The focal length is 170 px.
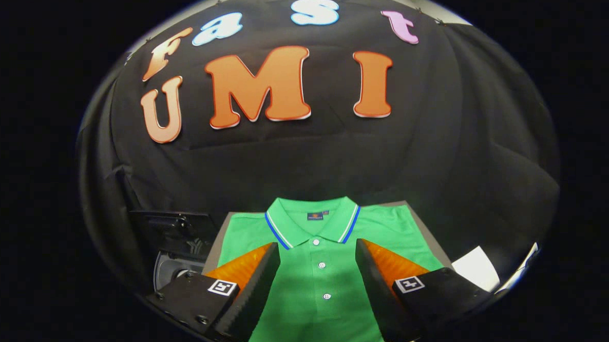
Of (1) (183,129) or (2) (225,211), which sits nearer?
(1) (183,129)

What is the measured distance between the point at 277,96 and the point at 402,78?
434mm

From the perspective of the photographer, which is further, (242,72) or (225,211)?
(225,211)

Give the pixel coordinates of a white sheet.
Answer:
(475, 273)

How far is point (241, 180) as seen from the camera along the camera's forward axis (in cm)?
59.3

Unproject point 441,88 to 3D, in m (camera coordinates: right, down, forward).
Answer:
(0.538, -0.390, 0.400)

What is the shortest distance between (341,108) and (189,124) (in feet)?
1.762

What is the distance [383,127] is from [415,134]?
5.98 inches

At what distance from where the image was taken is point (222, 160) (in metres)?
0.552

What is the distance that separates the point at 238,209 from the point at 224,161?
0.255 m

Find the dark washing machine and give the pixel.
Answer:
(172, 232)

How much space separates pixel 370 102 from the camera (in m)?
0.463

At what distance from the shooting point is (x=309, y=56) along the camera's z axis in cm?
38.0

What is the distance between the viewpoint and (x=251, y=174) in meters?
0.584

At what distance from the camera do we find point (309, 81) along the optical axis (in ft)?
1.401

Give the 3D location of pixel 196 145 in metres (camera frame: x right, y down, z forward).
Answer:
(-0.404, -0.110, 0.515)

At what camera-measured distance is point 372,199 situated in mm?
664

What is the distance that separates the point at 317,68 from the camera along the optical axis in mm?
402

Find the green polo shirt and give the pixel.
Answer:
(319,284)

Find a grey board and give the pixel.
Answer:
(427, 238)

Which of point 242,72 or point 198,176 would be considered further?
point 198,176
